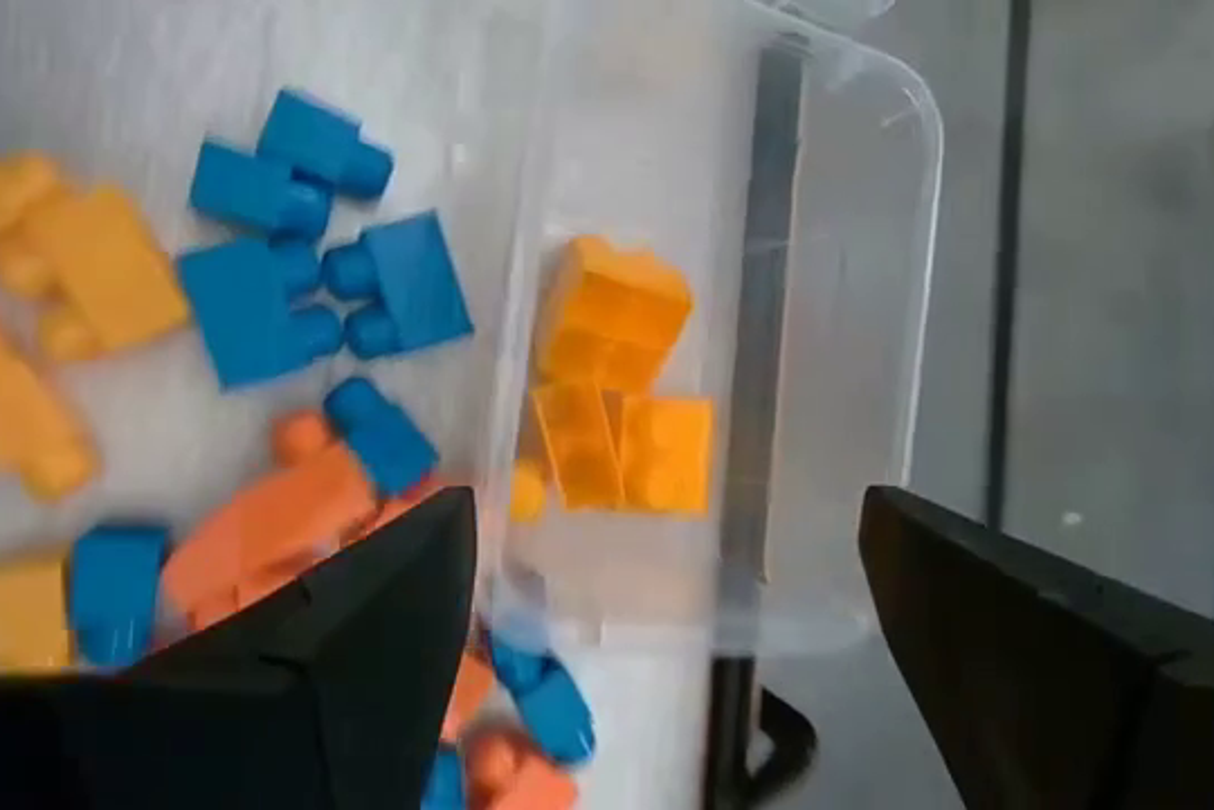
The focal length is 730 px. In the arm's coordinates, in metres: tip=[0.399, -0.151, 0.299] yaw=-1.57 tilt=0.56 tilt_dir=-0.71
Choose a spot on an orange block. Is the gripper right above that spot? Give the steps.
Orange block: pixel (567, 403)
Spot straight below the gripper: (412, 472)
Gap right in the picture ≈ 0.074 m
Gap up in the picture ≈ 0.034 m
Picture right, in the arm's axes = (cos(yaw), sin(yaw)) = (cos(-1.57), sin(-1.57)) = (0.001, -1.000)
Picture up, in the arm's axes = (-sin(yaw), cos(yaw)) = (1.000, 0.001)
Move = gap right * picture right + gap up * picture up = 0.074 * (0.001, -1.000) + 0.034 * (1.000, 0.001) = (0.034, -0.074) m
New position = tip + move = (0.399, -0.151) + (0.034, -0.074) = (0.433, -0.225) m
Distance to move = sqrt(0.034^2 + (-0.074)^2) = 0.081 m
Lined up (within 0.02 m)? 0.081 >= 0.02, so no
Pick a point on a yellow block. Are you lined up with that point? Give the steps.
Yellow block: pixel (668, 426)
Spot straight below the gripper: (412, 472)
Gap right in the picture ≈ 0.130 m
Gap up in the picture ≈ 0.023 m
Picture right, in the arm's axes = (cos(yaw), sin(yaw)) = (cos(-1.57), sin(-1.57)) = (0.001, -1.000)
Picture up, in the arm's axes = (-sin(yaw), cos(yaw)) = (1.000, 0.001)
Move = gap right * picture right + gap up * picture up = 0.130 * (0.001, -1.000) + 0.023 * (1.000, 0.001) = (0.023, -0.130) m
New position = tip + move = (0.399, -0.151) + (0.023, -0.130) = (0.422, -0.281) m
Distance to move = sqrt(0.023^2 + (-0.130)^2) = 0.132 m
Lined up (within 0.02 m)? 0.132 >= 0.02, so no
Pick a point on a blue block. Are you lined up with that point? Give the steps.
Blue block: pixel (243, 277)
Spot straight below the gripper: (412, 472)
Gap right in the picture ≈ -0.077 m
Gap up in the picture ≈ 0.088 m
Picture right, in the arm's axes = (cos(yaw), sin(yaw)) = (cos(-1.57), sin(-1.57)) = (0.001, -1.000)
Picture up, in the arm's axes = (-sin(yaw), cos(yaw)) = (1.000, 0.001)
Move = gap right * picture right + gap up * picture up = -0.077 * (0.001, -1.000) + 0.088 * (1.000, 0.001) = (0.088, 0.077) m
New position = tip + move = (0.399, -0.151) + (0.088, 0.077) = (0.487, -0.074) m
Distance to move = sqrt(0.088^2 + 0.077^2) = 0.117 m
Lined up (within 0.02 m)? 0.117 >= 0.02, so no
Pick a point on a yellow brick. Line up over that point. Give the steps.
Yellow brick: pixel (617, 307)
Spot straight below the gripper: (412, 472)
Gap right in the picture ≈ 0.096 m
Gap up in the picture ≈ 0.083 m
Picture right, in the arm's axes = (cos(yaw), sin(yaw)) = (cos(-1.57), sin(-1.57)) = (0.001, -1.000)
Picture up, in the arm's axes = (-sin(yaw), cos(yaw)) = (1.000, 0.001)
Move = gap right * picture right + gap up * picture up = 0.096 * (0.001, -1.000) + 0.083 * (1.000, 0.001) = (0.083, -0.096) m
New position = tip + move = (0.399, -0.151) + (0.083, -0.096) = (0.482, -0.247) m
Distance to move = sqrt(0.083^2 + (-0.096)^2) = 0.127 m
Lined up before the move (within 0.02 m)? 0.127 >= 0.02, so no
